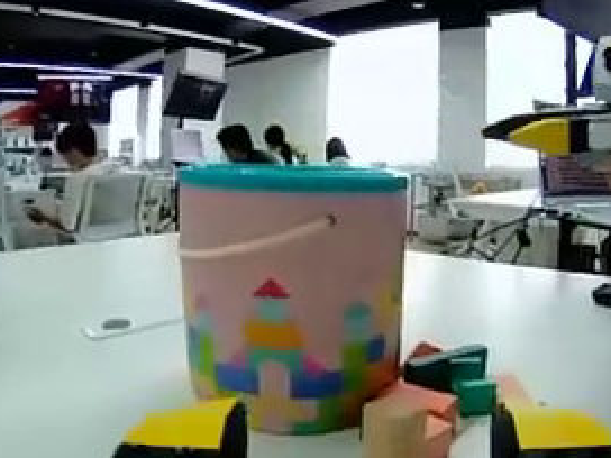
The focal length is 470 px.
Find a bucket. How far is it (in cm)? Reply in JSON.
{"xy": [293, 250], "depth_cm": 32.0}
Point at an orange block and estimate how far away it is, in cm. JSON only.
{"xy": [439, 429], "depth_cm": 29.4}
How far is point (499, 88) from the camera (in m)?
4.704
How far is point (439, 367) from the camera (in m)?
0.410
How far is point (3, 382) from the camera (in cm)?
33.5
